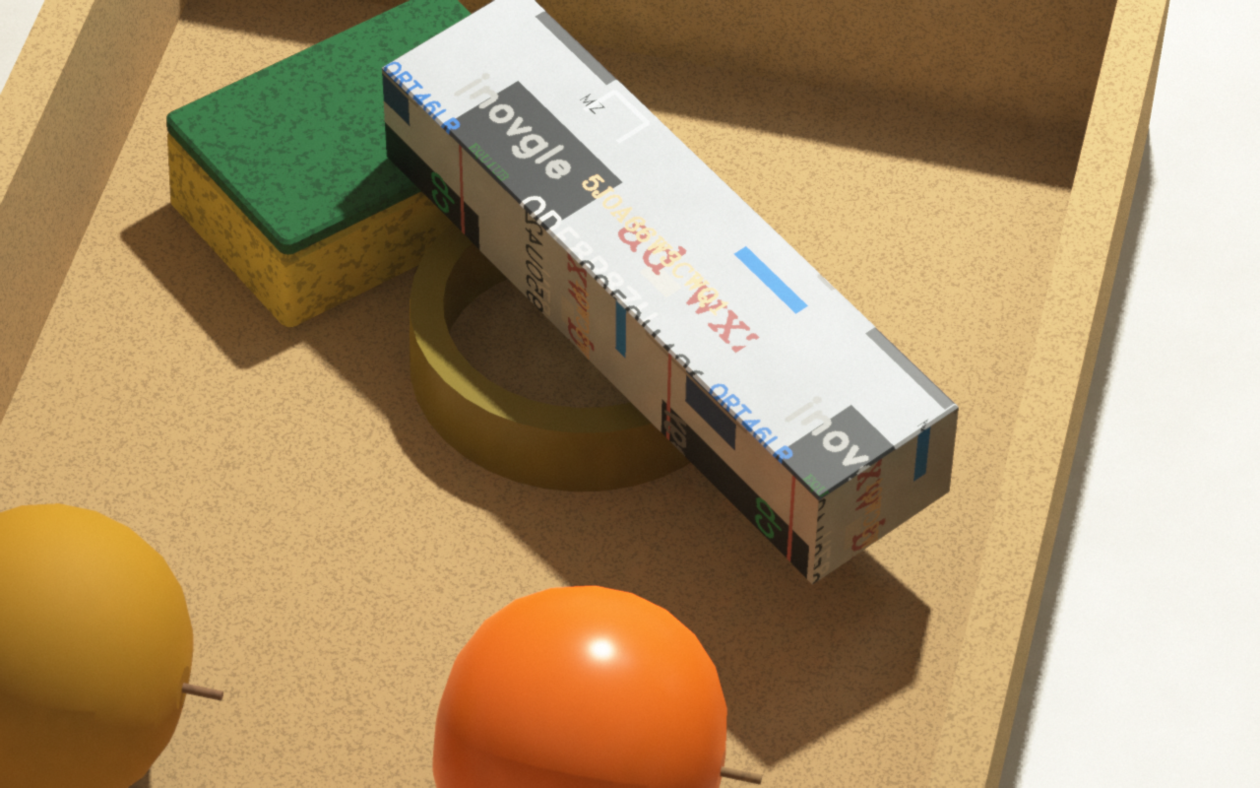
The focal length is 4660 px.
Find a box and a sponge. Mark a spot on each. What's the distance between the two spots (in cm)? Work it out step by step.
Box: at (669, 285), depth ~ 122.4 cm
Sponge: at (308, 169), depth ~ 129.5 cm
Offset in the image plane ~ 10.5 cm
Depth offset = 129.5 - 122.4 = 7.1 cm
Total distance = sqrt(offset in the image plane**2 + depth offset**2) = sqrt(10.5**2 + 7.1**2) = 12.7 cm
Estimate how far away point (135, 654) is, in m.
1.143
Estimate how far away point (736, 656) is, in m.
1.230
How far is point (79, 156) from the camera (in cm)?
130.2
